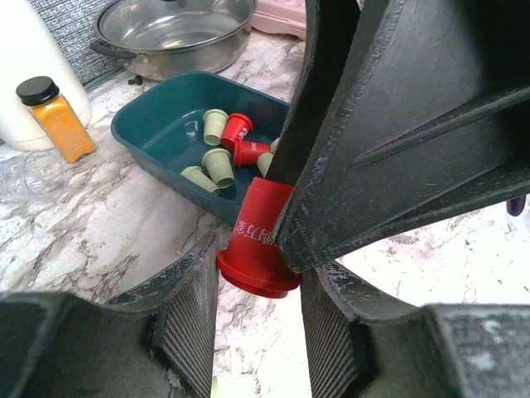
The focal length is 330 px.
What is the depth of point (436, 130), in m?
0.085
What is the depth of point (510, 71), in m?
0.081
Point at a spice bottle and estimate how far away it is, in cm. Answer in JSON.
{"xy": [54, 116], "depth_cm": 39.3}
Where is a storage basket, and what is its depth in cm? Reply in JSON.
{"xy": [156, 162], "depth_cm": 34.9}
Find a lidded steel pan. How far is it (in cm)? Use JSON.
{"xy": [173, 29], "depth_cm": 64.3}
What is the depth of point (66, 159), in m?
0.440
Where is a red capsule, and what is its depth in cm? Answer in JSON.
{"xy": [257, 245], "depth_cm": 12.2}
